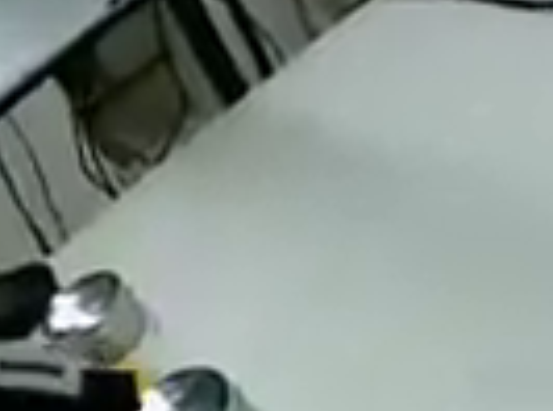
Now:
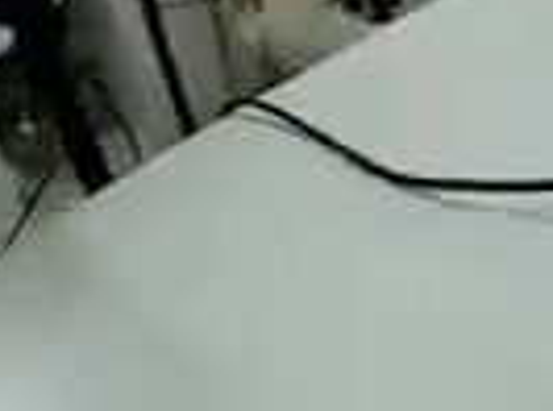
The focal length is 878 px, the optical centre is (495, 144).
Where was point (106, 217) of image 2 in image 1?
[288, 88]
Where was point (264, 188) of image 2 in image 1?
[421, 36]
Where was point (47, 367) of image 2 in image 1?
[269, 197]
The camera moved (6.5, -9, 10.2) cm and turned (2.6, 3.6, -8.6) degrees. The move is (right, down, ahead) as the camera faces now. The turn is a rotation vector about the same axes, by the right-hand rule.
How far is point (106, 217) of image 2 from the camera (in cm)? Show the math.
Same point in image 1: (288, 88)
Lens distortion: too large to triangulate
Depth by eye ≈ 56.4 cm
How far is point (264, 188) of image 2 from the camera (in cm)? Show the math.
Same point in image 1: (421, 36)
Lens distortion: too large to triangulate
Depth by eye ≈ 56.2 cm
